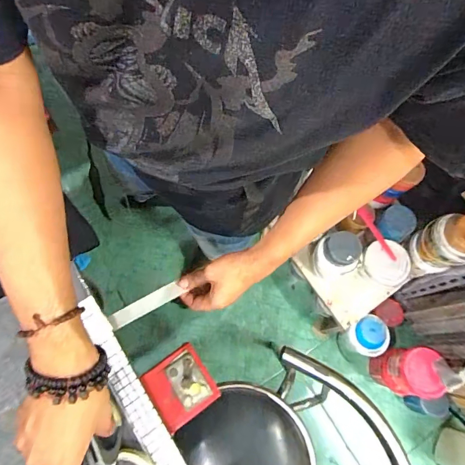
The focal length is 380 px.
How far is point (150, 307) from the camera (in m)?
0.534
